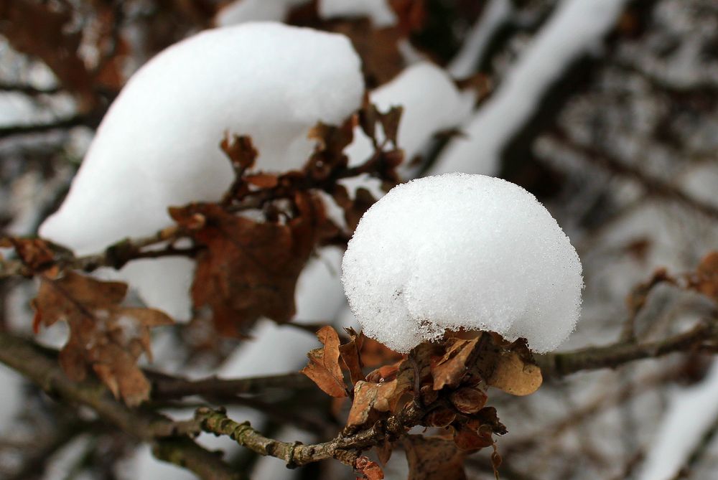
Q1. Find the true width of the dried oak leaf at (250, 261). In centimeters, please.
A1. 5.8cm

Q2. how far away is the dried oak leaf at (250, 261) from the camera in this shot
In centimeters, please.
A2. 36.3cm

